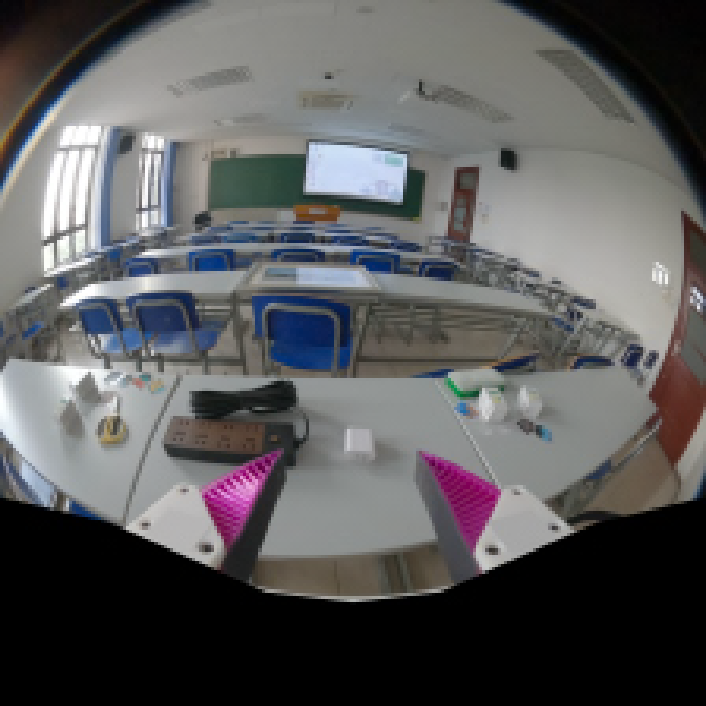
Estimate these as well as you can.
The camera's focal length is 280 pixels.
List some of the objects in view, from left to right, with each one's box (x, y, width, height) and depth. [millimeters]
1. blue chair: [123, 258, 38, 19], 1546 mm
2. white card stand: [126, 485, 101, 82], 66 mm
3. blue chair: [126, 290, 95, 85], 1020 mm
4. brown power strip: [164, 416, 132, 50], 372 mm
5. coiled black cable: [189, 381, 120, 67], 476 mm
6. blue chair: [189, 249, 47, 22], 1800 mm
7. green chalkboard: [208, 154, 217, 67], 5291 mm
8. blue chair: [252, 296, 101, 79], 1048 mm
9. projector screen: [303, 142, 104, 63], 5565 mm
10. white power adapter: [344, 429, 31, 34], 426 mm
11. blue chair: [350, 249, 50, 25], 2003 mm
12. white card stand: [473, 485, 101, 85], 67 mm
13. white cube box: [479, 388, 28, 34], 519 mm
14. black wall speaker: [501, 151, 16, 19], 3457 mm
15. white cube box: [517, 385, 25, 34], 539 mm

